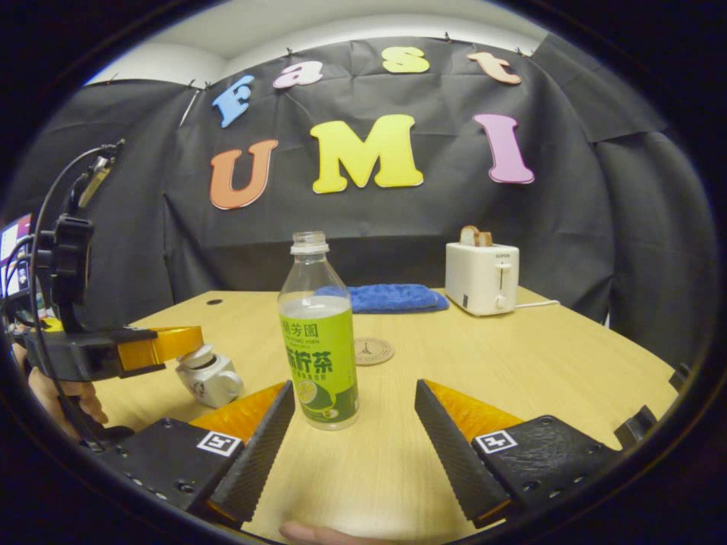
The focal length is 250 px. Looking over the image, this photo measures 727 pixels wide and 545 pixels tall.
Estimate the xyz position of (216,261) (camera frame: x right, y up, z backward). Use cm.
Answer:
(-58.8, 5.4, -85.1)

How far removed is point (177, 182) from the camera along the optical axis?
0.86 meters

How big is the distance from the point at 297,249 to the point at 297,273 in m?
0.02

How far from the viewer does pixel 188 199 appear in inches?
33.66

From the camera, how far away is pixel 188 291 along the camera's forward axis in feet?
2.96

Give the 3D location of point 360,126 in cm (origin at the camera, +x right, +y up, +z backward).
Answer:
(-0.6, 56.1, -68.0)

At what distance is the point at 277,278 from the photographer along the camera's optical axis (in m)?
0.80

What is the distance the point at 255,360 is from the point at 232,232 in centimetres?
67.8

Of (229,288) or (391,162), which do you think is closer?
(391,162)

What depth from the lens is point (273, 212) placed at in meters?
0.78

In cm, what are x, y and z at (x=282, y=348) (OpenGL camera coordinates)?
(-13.7, -14.8, -38.1)

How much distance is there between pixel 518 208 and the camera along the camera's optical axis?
2.035ft

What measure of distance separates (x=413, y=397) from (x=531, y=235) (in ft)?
2.23

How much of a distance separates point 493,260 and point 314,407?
442 millimetres

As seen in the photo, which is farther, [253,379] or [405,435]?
[253,379]

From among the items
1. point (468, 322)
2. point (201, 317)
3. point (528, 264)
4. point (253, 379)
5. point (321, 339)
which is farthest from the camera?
point (528, 264)

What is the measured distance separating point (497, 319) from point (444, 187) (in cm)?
45.5

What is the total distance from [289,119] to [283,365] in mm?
933

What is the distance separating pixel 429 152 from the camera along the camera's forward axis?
0.66m

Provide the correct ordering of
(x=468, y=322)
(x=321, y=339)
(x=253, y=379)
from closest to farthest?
(x=321, y=339)
(x=253, y=379)
(x=468, y=322)

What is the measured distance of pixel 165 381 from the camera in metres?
0.24

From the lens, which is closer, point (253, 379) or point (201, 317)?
point (253, 379)

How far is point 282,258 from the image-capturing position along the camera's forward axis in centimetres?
78.8
